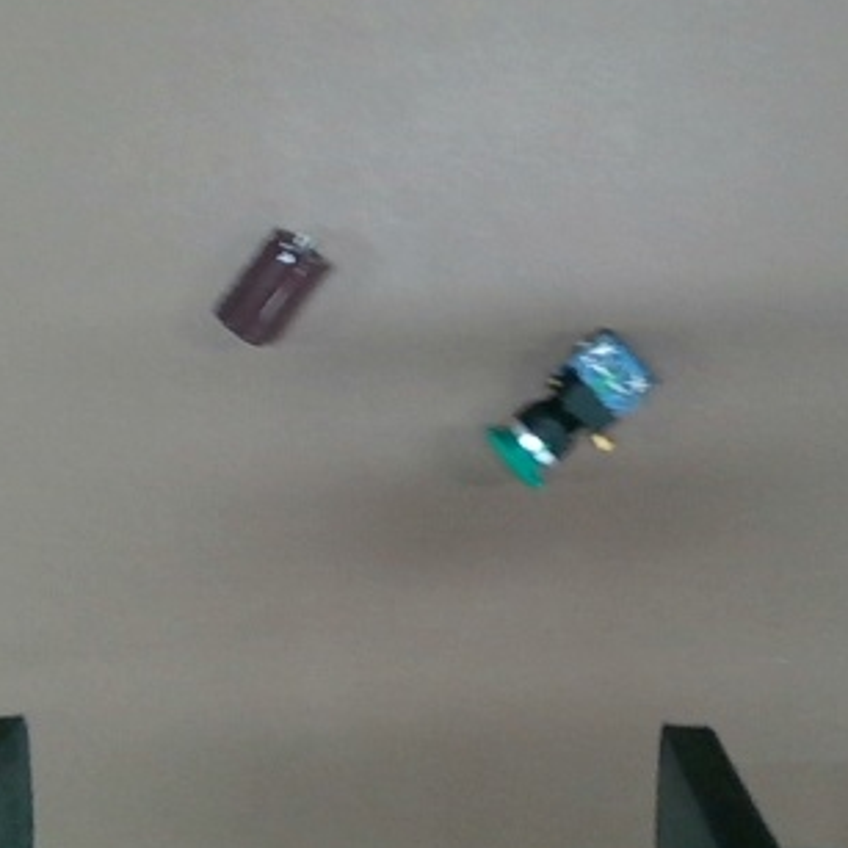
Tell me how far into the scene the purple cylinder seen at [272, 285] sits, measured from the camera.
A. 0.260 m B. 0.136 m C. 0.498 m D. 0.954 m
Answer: C
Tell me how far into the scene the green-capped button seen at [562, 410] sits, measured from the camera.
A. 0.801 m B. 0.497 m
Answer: B
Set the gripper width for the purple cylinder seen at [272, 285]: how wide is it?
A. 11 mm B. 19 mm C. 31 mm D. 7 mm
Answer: C
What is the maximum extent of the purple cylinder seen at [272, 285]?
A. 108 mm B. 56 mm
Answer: B
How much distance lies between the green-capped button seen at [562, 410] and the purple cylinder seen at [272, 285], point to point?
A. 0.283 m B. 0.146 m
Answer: B
